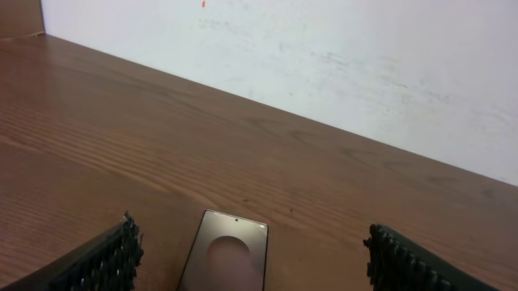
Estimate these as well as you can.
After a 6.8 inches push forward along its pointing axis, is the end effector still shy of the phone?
no
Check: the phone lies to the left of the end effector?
yes
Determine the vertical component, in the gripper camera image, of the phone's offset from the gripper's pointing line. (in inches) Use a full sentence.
For the arm to point straight at the phone, its up/down shift in the gripper's own frame is 5.7 inches down.
